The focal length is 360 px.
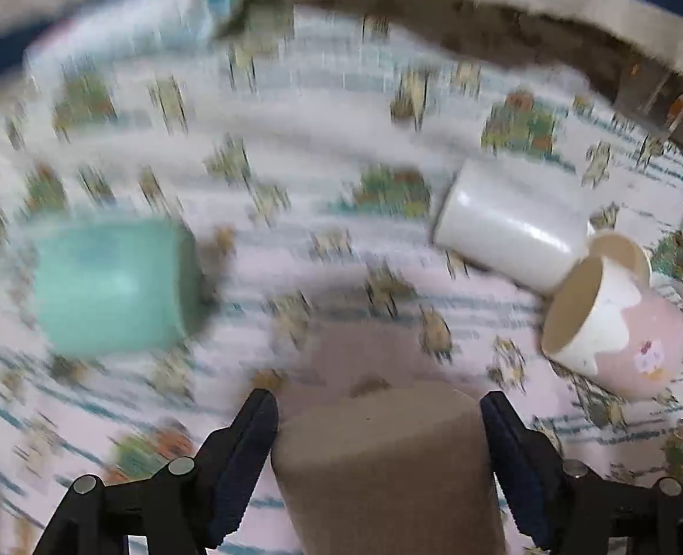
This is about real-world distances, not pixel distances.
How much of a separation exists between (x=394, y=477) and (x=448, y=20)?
1.402ft

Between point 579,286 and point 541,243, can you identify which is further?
point 541,243

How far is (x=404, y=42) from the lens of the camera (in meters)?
0.280

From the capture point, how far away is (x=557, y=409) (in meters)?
0.203

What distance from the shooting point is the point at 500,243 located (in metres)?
0.255

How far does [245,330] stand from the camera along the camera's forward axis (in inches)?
9.40

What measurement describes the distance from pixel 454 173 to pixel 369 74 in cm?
11.7

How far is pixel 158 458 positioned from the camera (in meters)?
0.170

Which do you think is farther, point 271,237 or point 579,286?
point 271,237

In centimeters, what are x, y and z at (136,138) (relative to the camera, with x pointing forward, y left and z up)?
(27.2, 18.8, 12.7)

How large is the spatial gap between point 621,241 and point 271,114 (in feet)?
1.030

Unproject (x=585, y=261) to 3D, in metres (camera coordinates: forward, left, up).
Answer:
(0.214, -0.173, 0.014)

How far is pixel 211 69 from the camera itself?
23.6 cm

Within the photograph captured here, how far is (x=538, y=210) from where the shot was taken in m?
0.242

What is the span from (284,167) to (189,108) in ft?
0.334

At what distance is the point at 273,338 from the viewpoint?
0.236m

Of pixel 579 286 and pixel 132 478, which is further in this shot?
pixel 579 286

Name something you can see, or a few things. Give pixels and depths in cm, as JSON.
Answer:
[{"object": "cat-print cloth", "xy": [283, 186], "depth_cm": 32.3}, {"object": "brown cup", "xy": [394, 518], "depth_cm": 8.0}, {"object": "teal cup", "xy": [113, 285], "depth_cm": 16.3}, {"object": "white cup", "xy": [511, 220], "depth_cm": 24.5}, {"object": "pink cup", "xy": [617, 331], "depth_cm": 17.0}]
